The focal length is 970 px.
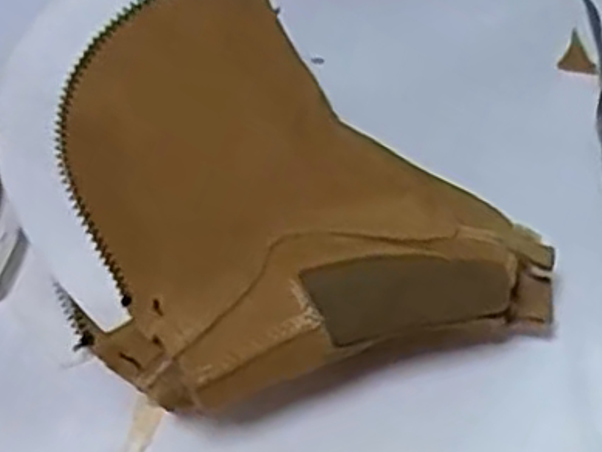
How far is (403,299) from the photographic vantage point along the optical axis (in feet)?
1.208

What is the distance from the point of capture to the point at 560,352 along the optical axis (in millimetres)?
431

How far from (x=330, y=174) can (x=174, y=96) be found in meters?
0.077

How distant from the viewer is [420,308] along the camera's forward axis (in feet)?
1.217

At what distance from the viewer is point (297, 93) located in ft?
1.454

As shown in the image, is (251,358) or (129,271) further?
(129,271)

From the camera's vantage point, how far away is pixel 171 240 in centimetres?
42.8

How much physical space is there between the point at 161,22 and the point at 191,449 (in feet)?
0.624

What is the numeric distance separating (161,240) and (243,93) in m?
0.074

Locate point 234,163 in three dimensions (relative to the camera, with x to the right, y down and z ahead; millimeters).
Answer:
(-29, -27, 430)

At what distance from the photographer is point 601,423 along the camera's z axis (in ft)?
1.335

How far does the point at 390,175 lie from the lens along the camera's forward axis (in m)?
0.437

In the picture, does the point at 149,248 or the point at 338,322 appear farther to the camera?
the point at 149,248

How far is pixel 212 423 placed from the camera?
1.379 ft

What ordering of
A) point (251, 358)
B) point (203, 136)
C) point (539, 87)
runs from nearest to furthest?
point (251, 358)
point (203, 136)
point (539, 87)

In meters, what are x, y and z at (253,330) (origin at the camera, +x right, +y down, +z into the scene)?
(-0.018, 0.038, 0.356)

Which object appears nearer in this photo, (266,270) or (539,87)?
(266,270)

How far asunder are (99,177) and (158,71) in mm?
56

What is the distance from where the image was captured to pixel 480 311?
37.9 centimetres

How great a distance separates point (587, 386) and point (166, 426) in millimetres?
184

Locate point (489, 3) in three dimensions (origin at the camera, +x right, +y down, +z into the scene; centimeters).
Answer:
(11.8, -13.9, 62.2)

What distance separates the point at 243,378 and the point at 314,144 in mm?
125

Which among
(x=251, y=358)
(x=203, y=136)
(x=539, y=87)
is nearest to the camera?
(x=251, y=358)
